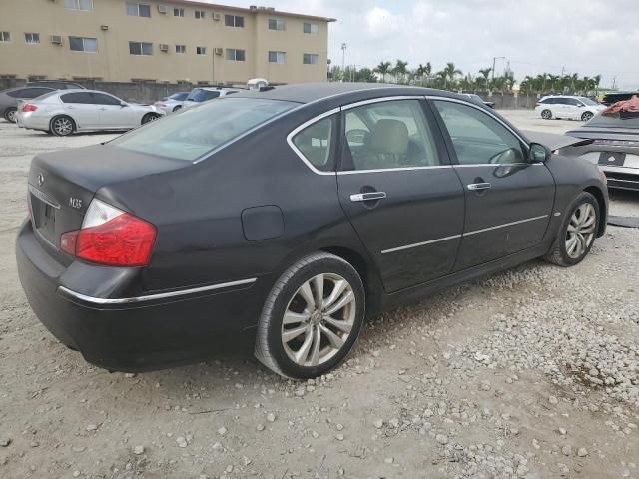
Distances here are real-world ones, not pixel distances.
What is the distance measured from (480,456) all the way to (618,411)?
0.90 metres

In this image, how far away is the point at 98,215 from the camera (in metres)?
2.23

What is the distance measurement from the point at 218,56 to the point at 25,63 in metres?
13.5

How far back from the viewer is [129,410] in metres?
2.60

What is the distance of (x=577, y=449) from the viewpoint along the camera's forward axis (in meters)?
2.40

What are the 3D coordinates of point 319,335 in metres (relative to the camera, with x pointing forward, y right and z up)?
(2.83, 0.00, -0.53)

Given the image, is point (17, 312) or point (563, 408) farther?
point (17, 312)

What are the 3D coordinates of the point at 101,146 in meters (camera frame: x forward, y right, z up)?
(3.17, -1.34, 0.57)

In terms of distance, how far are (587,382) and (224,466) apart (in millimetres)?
2066

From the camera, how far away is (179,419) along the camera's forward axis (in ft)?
8.34

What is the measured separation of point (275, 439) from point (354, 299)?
2.88ft

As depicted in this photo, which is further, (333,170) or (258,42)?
(258,42)

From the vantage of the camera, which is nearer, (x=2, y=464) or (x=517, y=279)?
(x=2, y=464)

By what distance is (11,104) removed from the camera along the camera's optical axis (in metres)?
20.2

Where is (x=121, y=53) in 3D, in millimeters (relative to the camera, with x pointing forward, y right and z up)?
(37312, -14272, 13409)

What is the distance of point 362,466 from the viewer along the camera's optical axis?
89.4 inches

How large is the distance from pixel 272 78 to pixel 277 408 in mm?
43120

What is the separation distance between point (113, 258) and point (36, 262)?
24.7 inches

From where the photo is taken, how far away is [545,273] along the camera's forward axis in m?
4.55

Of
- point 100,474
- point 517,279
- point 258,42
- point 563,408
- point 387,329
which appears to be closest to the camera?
point 100,474

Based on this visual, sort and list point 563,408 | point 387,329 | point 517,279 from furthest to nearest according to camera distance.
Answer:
point 517,279 > point 387,329 > point 563,408

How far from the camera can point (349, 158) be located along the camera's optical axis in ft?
9.59

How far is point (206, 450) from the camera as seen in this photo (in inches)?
92.0
